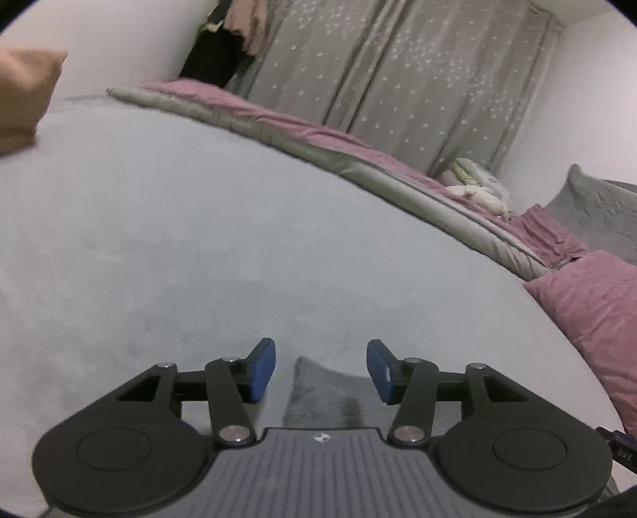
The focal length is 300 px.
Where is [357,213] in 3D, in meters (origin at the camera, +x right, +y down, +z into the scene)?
(0.070, -0.123, 0.572)

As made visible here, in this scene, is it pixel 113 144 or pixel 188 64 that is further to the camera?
pixel 188 64

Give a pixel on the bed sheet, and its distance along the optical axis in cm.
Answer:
(223, 239), 28.9 cm

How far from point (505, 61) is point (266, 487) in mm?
2756

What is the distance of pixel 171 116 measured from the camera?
0.744 meters

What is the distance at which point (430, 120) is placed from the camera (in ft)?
6.216

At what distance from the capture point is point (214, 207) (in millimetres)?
343

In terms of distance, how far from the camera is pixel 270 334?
0.210m

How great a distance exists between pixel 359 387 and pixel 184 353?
4.59 inches

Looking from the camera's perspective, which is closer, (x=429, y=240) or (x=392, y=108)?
(x=429, y=240)

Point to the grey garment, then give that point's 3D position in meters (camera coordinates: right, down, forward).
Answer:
(323, 395), at (0.001, 0.075, 0.178)

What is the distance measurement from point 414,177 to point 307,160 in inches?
12.63

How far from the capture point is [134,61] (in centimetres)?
121.0

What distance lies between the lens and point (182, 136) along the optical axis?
0.585 metres

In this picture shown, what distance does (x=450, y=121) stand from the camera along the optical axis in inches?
73.70

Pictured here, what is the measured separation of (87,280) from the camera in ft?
0.545

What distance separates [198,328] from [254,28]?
2.400 metres

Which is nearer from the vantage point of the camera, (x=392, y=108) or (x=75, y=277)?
(x=75, y=277)

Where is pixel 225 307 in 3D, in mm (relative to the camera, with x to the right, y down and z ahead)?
(-71, 23, 213)
